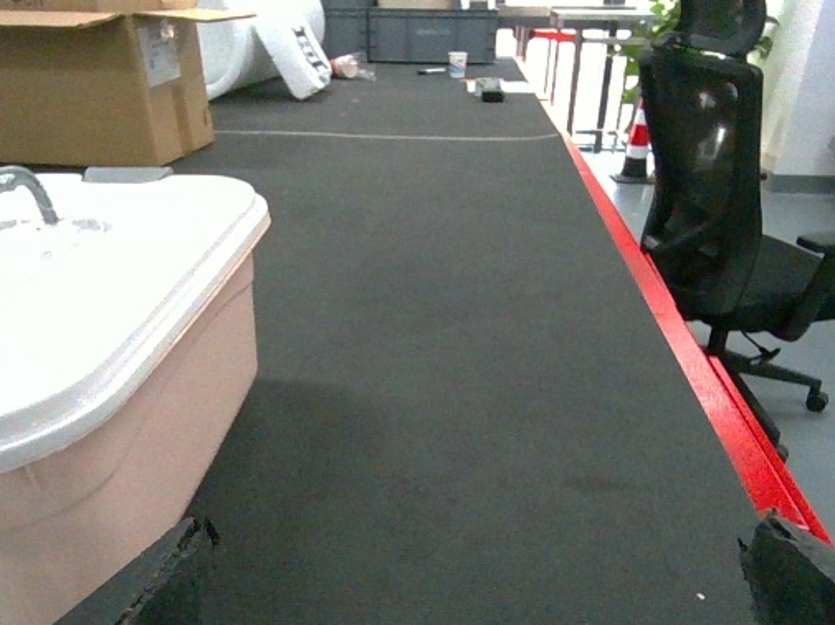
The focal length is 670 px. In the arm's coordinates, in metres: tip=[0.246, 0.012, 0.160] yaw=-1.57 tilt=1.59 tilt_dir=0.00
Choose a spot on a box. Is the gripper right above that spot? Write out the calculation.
Box: at (58, 472)
Going straight down, the gripper lands: below the picture
Offset right in the picture ≈ -0.153 m
Offset up in the picture ≈ 0.135 m
Picture right, in the arm's axes = (cos(yaw), sin(yaw)) = (cos(-1.57), sin(-1.57)) = (0.001, -1.000)
Picture up, in the arm's axes = (-sin(yaw), cos(yaw)) = (1.000, 0.001)
Move = offset right × picture right + offset up × picture up = -0.153 × (0.001, -1.000) + 0.135 × (1.000, 0.001) = (0.135, 0.153) m
New position = tip + move = (0.246, 0.012) + (0.135, 0.153) = (0.381, 0.165) m
Length of the move = √(0.135² + 0.153²) = 0.204 m
Lined up (within 0.02 m)? 0.204 ≥ 0.02, so no
